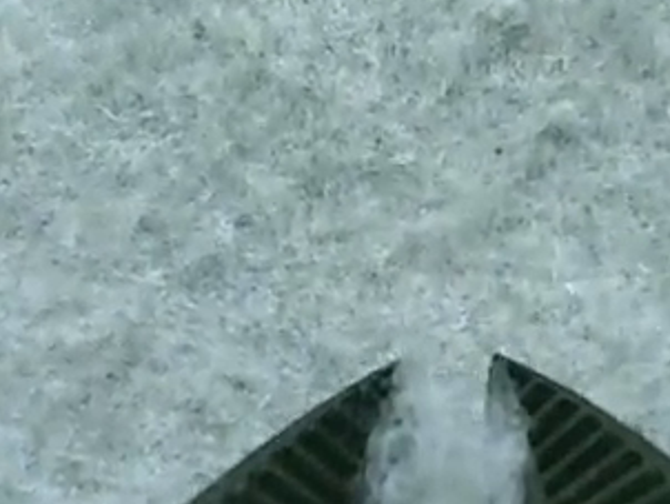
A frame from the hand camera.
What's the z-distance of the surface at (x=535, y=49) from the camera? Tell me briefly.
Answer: 5.4 inches.
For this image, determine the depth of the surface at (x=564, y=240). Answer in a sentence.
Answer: I'd say 5.3 inches.
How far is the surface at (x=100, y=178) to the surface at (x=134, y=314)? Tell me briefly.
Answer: Just about 0.8 inches.
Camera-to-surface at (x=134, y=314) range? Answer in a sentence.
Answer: It's roughly 5.8 inches from the lens.
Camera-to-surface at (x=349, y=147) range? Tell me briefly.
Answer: About 5.6 inches.
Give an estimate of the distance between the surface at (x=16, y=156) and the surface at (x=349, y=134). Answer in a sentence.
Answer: I get 1.9 inches.
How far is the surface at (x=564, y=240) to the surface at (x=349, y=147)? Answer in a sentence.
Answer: It's about 1.3 inches.
